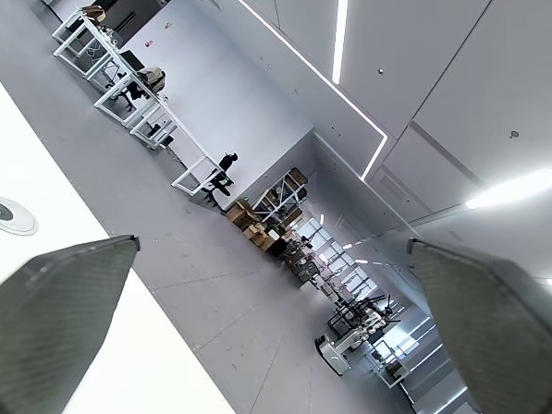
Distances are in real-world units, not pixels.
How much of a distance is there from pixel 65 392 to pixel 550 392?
96 millimetres

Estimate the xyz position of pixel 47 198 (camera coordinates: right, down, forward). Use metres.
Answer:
(-0.317, -0.012, 0.391)

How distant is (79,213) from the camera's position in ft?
1.394

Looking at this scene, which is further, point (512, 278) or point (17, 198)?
point (17, 198)

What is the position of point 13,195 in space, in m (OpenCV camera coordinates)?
(-0.319, -0.014, 0.340)

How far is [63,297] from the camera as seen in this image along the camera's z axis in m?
0.061

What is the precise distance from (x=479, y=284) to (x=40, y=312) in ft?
0.301

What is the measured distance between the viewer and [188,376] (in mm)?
341

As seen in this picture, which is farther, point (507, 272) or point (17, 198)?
point (17, 198)

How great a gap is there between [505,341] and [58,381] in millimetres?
93

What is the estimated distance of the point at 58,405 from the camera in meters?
0.058

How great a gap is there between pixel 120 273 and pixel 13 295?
37 millimetres

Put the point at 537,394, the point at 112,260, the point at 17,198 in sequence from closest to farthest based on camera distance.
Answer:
the point at 537,394
the point at 112,260
the point at 17,198

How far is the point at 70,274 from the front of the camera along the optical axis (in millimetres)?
63

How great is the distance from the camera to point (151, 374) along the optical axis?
0.982 feet

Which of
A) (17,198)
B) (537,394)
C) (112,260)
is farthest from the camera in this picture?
(17,198)

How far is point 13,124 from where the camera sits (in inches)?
18.30

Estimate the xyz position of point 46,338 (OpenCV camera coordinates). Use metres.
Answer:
(-0.047, 0.027, 0.055)

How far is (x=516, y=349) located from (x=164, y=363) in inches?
14.42

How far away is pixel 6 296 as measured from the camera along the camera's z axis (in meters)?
0.050

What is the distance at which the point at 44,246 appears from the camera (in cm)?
32.1
